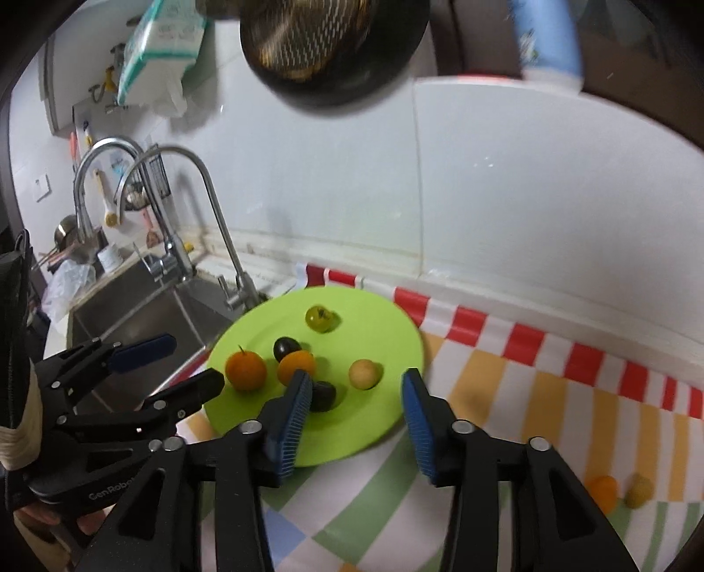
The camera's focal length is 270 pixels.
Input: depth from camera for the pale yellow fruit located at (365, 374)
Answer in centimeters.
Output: It's 22.1 cm away.
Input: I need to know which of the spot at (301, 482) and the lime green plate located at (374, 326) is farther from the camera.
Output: The lime green plate located at (374, 326) is the more distant one.
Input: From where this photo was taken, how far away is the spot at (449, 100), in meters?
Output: 0.173 m, roughly.
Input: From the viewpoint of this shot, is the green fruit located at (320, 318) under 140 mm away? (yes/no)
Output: no
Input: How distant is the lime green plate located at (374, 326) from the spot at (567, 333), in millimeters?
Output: The distance is about 208 mm.
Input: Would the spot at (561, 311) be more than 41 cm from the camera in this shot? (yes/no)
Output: no
